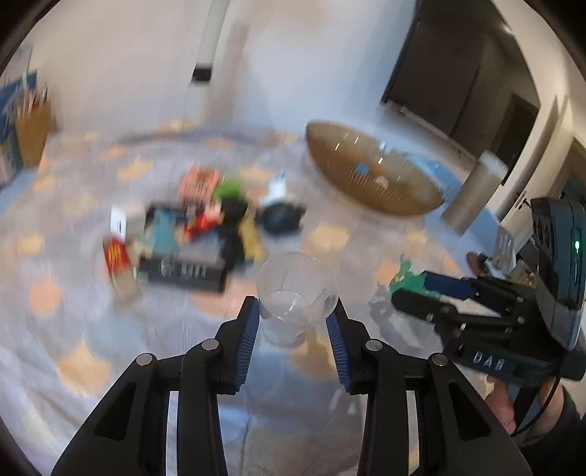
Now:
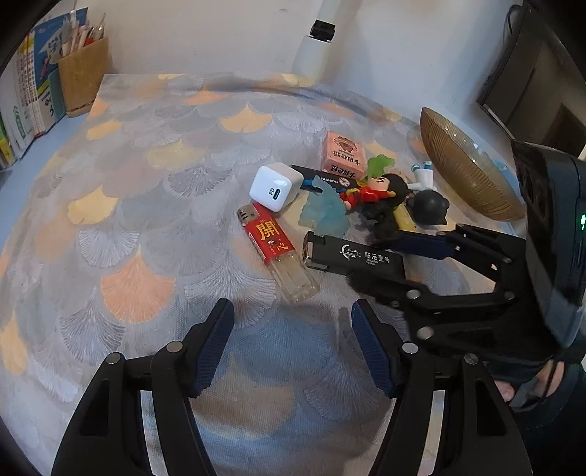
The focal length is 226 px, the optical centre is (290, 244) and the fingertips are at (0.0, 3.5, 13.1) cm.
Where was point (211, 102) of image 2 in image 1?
[116, 156]
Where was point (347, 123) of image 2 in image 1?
[221, 155]
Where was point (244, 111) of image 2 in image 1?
[135, 161]
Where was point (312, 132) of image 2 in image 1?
[180, 171]
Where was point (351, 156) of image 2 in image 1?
[203, 187]
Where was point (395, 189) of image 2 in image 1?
[225, 209]
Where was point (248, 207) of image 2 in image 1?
[107, 240]
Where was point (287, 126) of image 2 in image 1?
[161, 169]
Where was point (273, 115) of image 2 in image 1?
[154, 161]
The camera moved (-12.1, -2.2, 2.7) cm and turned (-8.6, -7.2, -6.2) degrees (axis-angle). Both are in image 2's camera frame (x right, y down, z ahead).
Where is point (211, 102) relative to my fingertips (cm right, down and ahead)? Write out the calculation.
In image 1: (116, 156)
Lens distortion: too large to triangulate
Estimated depth: about 23.3 cm
Right of the camera: about -10.0 cm
Down from the camera: about -18.1 cm
Offset = (right, down, depth) - fingertips = (-10.0, -18.1, 23.3) - (0.0, 3.5, 13.1) = (-10.0, -21.6, 10.2) cm
Between the fingers? no
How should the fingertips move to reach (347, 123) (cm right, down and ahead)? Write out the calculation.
In image 1: (221, 155)
Lens distortion: too large to triangulate
Estimated depth: about 26.1 cm
Right of the camera: about 7.6 cm
Down from the camera: about -16.0 cm
Offset = (right, down, depth) - fingertips = (7.6, -16.0, 26.1) - (0.0, 3.5, 13.1) = (7.6, -19.5, 13.0) cm
Between the fingers? no
